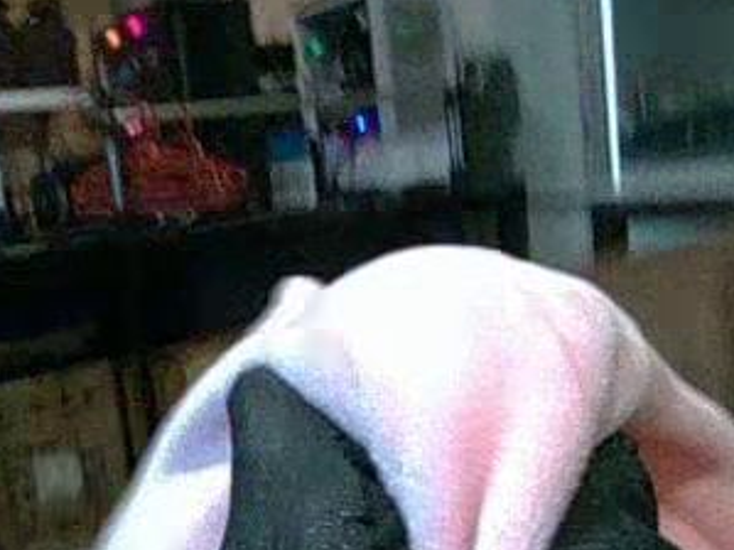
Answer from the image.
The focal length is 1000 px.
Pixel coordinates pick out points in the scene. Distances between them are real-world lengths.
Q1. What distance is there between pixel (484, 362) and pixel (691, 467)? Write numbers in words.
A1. five centimetres

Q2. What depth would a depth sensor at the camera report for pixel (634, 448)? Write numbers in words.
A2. eight centimetres

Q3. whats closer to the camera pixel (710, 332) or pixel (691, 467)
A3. pixel (691, 467)

